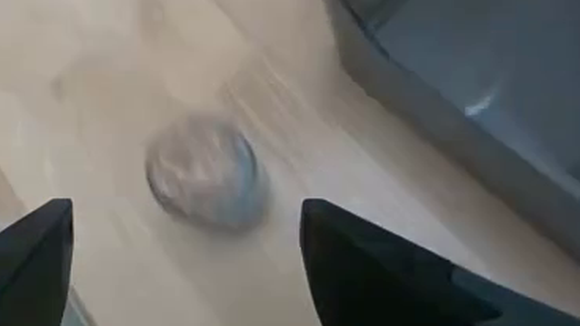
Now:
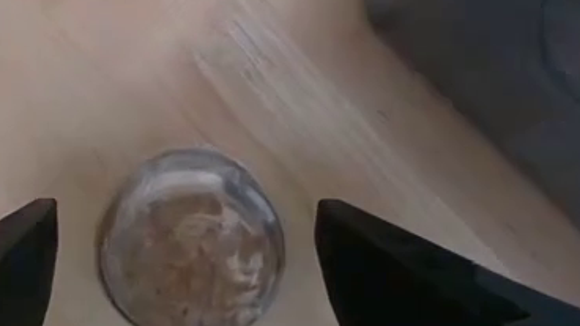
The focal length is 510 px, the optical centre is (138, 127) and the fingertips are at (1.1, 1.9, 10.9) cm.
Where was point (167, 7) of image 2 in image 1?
[217, 64]
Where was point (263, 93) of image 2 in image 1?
[272, 110]
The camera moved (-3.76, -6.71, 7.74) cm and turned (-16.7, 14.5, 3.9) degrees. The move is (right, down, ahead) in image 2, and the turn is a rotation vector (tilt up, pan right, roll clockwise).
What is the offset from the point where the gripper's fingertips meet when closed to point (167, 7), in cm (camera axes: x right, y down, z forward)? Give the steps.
Same point in image 1: (217, 64)
Lens distortion: small
Without the rotation = (217, 64) rotated by (16.7, -14.5, -3.9) degrees = (77, -98)
Shift in y = -98 - 7 = -105 px
Pixels from centre = -98 - 127 = -225 px
Depth = (focal length * move down - pixels from centre * move ahead) / shift = (510 * (-6.71) - (-225) * 7.74) / (-105) = (-3422.1 - (-1741.5)) / (-105) = -1680.6 / (-105) = 16.0 cm
Right of the camera = (x - centre x) * depth / focal length = (167 - 138) * 16.0 / 510 = 0.9 cm
Down from the camera = (y - centre y) * depth / focal length = (7 - 127) * 16.0 / 510 = -3.8 cm
From the fingertips = (right, down, depth) - fingertips = (0.9, -3.8, 16.0) - (1.1, 1.9, 10.9) = (-0.2, -5.7, 5.1) cm
Would closing now pinch that exact spot? no
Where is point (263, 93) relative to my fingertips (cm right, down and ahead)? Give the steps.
Same point in image 1: (272, 110)
Lens distortion: small
Without the rotation = (272, 110) rotated by (16.7, -14.5, -3.9) degrees = (136, -47)
Shift in y = -47 - 93 = -140 px
Pixels from centre = -47 - 127 = -174 px
Depth = (focal length * move down - pixels from centre * move ahead) / shift = (510 * (-6.71) - (-174) * 7.74) / (-140) = (-3422.1 - (-1346.76)) / (-140) = -2075.34 / (-140) = 14.8 cm
Right of the camera = (x - centre x) * depth / focal length = (263 - 138) * 14.8 / 510 = 3.6 cm
Down from the camera = (y - centre y) * depth / focal length = (93 - 127) * 14.8 / 510 = -1.0 cm
From the fingertips = (right, down, depth) - fingertips = (3.6, -1.0, 14.8) - (1.1, 1.9, 10.9) = (2.5, -2.9, 3.9) cm
Would closing now pinch that exact spot? no
